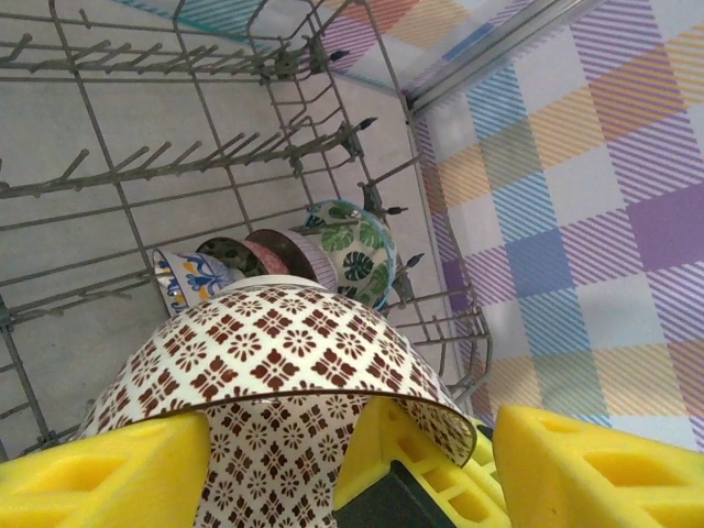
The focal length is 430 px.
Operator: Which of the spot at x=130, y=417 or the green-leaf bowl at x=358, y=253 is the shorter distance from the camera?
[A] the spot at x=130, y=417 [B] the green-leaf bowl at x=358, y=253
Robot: A
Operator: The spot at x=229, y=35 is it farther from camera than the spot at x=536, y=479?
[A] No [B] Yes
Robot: B
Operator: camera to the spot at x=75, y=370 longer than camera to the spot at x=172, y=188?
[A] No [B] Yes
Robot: A
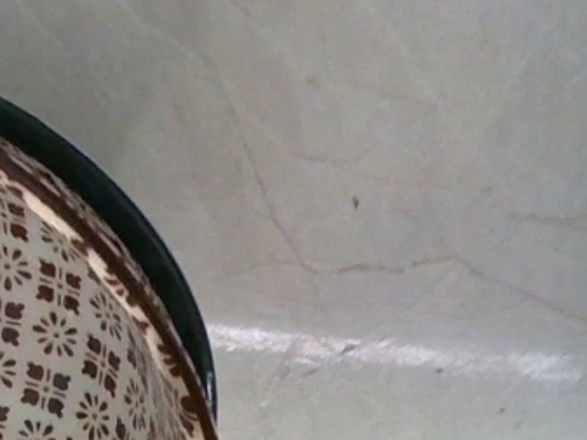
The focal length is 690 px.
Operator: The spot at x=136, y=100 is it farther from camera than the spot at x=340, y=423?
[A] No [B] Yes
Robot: A
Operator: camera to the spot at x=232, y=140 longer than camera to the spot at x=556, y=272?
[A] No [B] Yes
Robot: A
